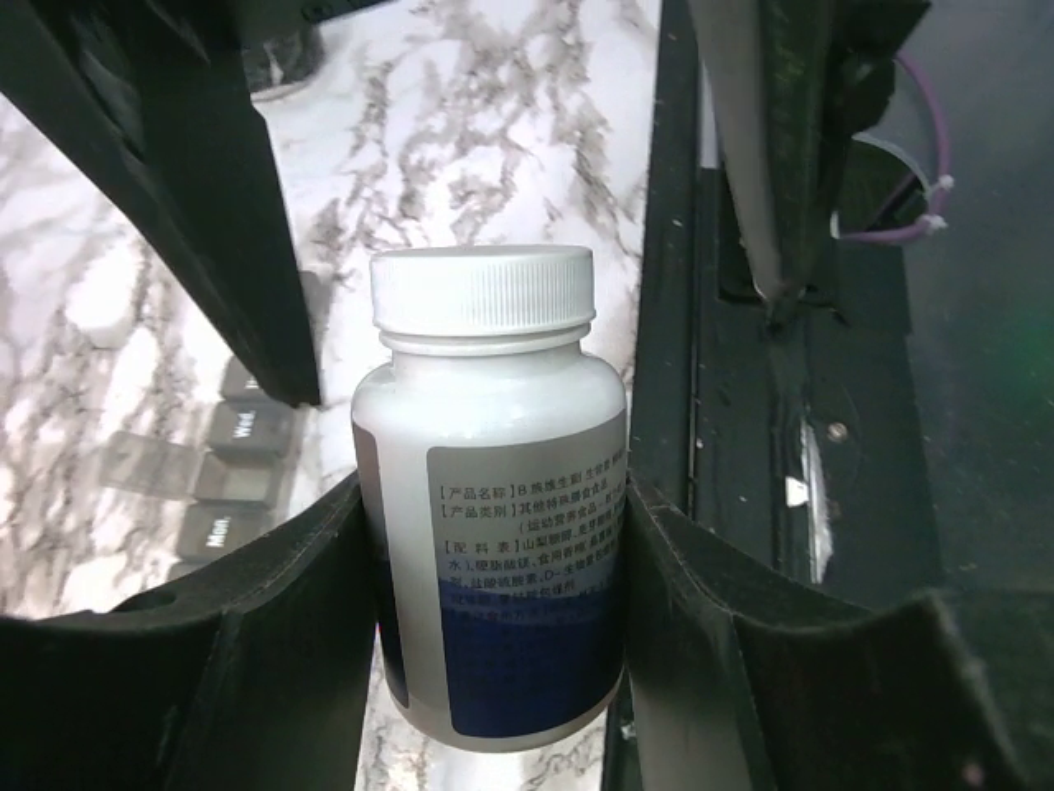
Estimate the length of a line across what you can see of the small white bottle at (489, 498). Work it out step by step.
Actual size ≈ 4.5 cm
Opposite edges: (364, 498), (623, 498)
Apparent size = 623 - 364 = 259 px
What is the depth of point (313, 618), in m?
0.094
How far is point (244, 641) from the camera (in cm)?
7.3
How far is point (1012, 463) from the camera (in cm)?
34.2
